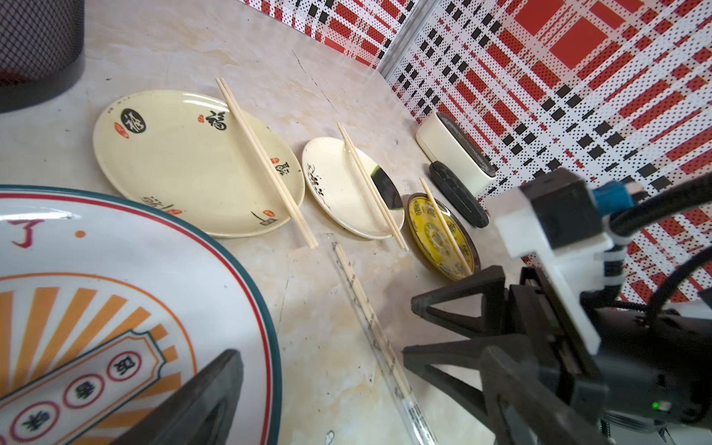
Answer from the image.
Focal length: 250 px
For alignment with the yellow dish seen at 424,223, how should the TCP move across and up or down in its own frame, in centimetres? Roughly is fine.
It's 10 cm to the right and 9 cm down in the gripper's frame.
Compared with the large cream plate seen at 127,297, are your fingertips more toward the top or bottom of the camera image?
The fingertips are closer to the bottom edge than the large cream plate seen at 127,297.
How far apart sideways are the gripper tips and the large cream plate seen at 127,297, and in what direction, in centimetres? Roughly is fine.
Roughly 13 cm to the left.
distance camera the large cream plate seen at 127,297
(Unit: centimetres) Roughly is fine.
It's about 13 cm away.
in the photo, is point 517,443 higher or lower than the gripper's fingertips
Point 517,443 is lower in the photo.
